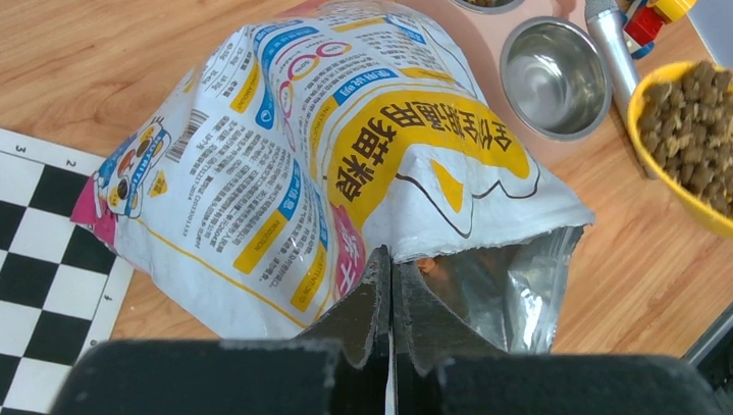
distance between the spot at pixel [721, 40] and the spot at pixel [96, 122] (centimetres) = 79.9
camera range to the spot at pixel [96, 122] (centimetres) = 39.2
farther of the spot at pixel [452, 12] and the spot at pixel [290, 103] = spot at pixel [452, 12]
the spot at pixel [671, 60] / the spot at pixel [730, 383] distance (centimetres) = 41.1
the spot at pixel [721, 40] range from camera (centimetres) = 60.4
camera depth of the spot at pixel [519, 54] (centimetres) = 47.1
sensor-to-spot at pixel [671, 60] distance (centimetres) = 54.8
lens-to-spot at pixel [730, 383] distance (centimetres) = 49.7
